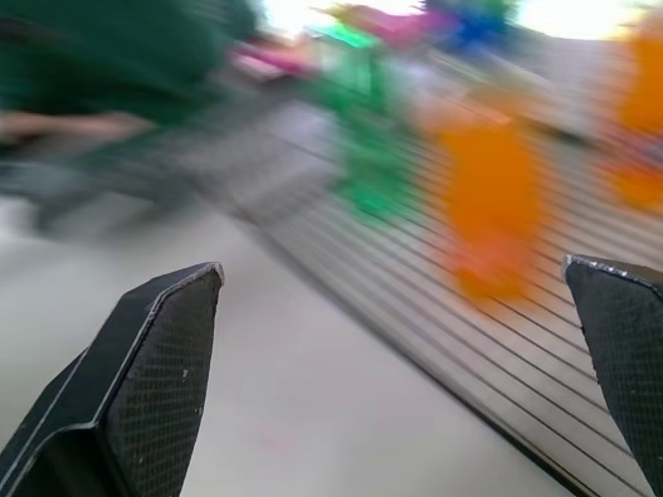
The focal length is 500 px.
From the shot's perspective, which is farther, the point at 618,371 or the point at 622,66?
the point at 622,66

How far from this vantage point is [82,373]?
0.064 meters

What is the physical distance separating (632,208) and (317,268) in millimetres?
217

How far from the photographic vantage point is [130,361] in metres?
0.064

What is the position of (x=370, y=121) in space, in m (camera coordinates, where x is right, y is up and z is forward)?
(0.028, 0.090, 0.352)

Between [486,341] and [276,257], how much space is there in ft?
0.579

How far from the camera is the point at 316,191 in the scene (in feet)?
1.470

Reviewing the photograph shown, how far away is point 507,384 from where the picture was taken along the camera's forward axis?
0.239 m

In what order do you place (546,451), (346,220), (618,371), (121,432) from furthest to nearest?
(346,220) > (546,451) > (618,371) > (121,432)

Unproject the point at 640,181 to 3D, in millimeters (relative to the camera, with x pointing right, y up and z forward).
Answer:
(201, 43, 312)

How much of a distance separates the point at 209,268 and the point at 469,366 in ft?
0.633

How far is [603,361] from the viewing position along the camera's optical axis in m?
0.087

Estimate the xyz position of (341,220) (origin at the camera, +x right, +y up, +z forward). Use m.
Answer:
(0.008, 0.022, 0.402)

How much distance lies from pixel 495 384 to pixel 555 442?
40 millimetres

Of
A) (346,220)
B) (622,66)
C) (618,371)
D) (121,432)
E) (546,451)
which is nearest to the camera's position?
(121,432)

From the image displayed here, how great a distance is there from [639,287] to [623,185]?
27.7 cm

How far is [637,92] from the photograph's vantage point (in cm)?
28.0

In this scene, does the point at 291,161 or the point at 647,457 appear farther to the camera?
the point at 291,161

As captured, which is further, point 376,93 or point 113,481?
point 376,93

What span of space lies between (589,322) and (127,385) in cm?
8.0

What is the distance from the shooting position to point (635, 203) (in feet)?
1.042

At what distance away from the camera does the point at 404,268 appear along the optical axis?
0.333m

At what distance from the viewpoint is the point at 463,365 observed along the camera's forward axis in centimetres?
25.5
